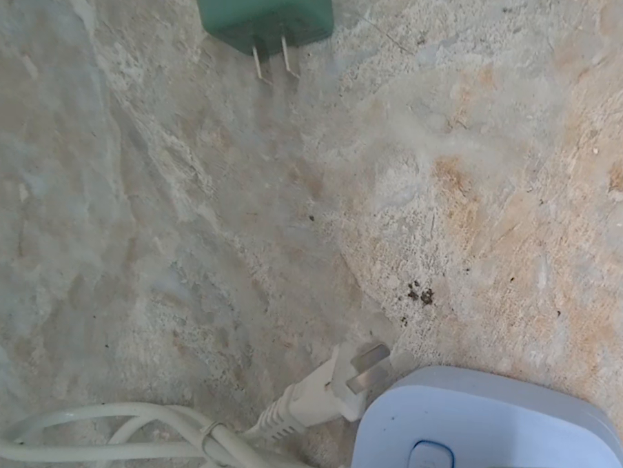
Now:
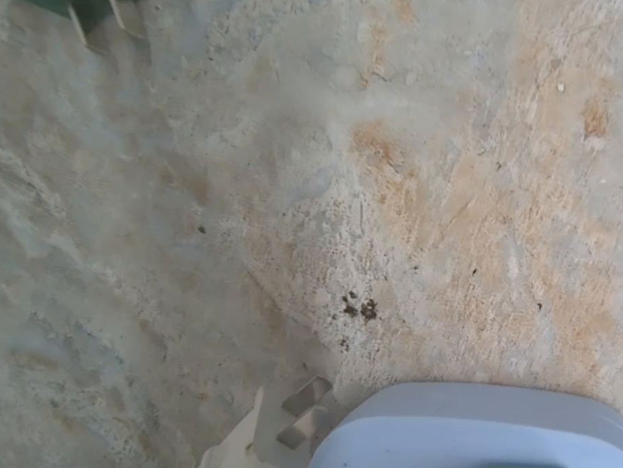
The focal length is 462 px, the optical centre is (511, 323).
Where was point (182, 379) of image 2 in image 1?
[277, 329]
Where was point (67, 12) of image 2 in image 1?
[251, 52]
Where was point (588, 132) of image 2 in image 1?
[611, 187]
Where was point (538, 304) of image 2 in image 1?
[558, 312]
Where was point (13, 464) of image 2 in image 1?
[134, 377]
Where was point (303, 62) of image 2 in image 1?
[407, 107]
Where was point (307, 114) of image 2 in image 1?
[404, 144]
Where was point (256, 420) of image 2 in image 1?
[333, 366]
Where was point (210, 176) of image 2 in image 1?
[325, 179]
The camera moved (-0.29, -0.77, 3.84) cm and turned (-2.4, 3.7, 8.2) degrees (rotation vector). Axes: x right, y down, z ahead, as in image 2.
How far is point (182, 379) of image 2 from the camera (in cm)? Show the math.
In image 1: (277, 329)
Lens distortion: small
With the camera's turn undone = (277, 329) rotated by (2.4, -3.7, -8.2) degrees = (241, 346)
Parallax in x = 241 − 182 = 59 px
Pixels from centre = 241 − 511 = -270 px
Depth = (focal length × move right − pixels from centre × move ahead) ÷ parallax = (462 × (-0.29) − (-270) × 3.84) ÷ 59 = (-133.98 − (-1036.8)) ÷ 59 = 902.82 ÷ 59 = 15.3 cm
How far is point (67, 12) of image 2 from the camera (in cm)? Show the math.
In image 1: (251, 52)
Lens distortion: small, but non-square pixels can throw off triangulation
Estimated depth ≈ 12.9 cm
